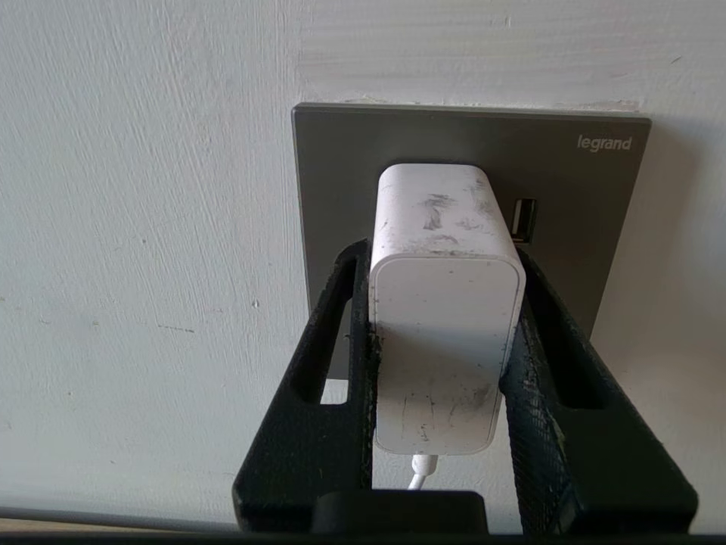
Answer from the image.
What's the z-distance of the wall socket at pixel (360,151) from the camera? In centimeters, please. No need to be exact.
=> Maybe 13 centimeters.
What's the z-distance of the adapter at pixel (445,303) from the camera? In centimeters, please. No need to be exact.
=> Maybe 10 centimeters.
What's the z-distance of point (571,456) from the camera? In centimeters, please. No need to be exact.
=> Maybe 7 centimeters.
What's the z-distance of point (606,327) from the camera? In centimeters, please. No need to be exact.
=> Maybe 16 centimeters.
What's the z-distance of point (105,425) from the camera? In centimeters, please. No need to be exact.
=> Maybe 21 centimeters.
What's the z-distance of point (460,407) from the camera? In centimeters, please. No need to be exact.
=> Maybe 11 centimeters.
